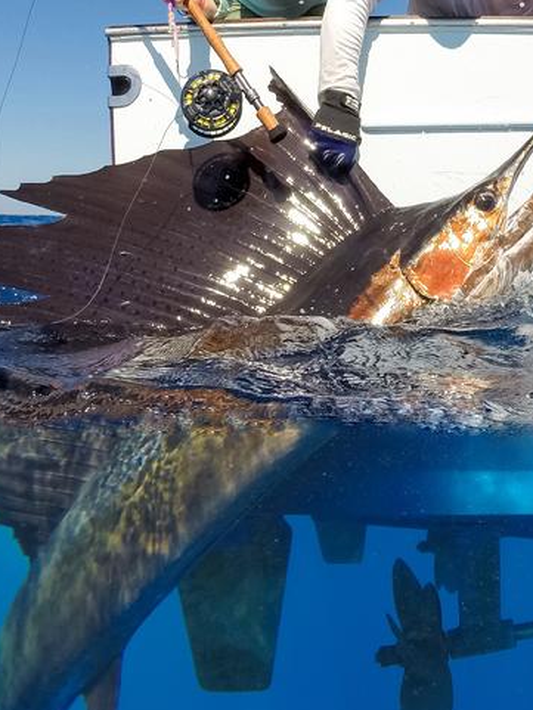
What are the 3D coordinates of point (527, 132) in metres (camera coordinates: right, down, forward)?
(0.97, -0.83, 3.20)

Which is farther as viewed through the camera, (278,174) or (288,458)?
(278,174)

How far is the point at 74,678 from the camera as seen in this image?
2165mm

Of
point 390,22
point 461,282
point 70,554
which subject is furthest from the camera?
point 390,22

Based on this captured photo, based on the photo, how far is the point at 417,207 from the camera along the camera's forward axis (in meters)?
3.02

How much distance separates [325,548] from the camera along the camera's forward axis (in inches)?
117

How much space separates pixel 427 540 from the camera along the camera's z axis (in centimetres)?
267

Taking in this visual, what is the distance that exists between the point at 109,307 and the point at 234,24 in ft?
4.00

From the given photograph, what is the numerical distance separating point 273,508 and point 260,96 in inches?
65.0

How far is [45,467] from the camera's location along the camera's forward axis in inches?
103

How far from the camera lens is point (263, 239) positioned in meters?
3.11

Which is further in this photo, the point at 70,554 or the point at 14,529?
the point at 14,529

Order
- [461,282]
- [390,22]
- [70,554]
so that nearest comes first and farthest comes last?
[70,554], [461,282], [390,22]

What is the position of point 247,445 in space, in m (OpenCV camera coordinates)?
(-0.05, 0.24, 2.35)

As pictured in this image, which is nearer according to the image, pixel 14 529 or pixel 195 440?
pixel 195 440

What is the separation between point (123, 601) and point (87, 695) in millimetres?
282

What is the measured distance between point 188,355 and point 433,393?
0.78 metres

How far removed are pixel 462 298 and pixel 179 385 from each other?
3.06 feet

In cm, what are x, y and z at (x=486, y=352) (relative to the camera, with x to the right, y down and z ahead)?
(66, -1, 260)

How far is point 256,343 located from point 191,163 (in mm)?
830

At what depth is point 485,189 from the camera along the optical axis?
2.79m

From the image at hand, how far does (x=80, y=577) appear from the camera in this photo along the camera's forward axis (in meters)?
2.20

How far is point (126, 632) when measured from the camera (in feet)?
7.26
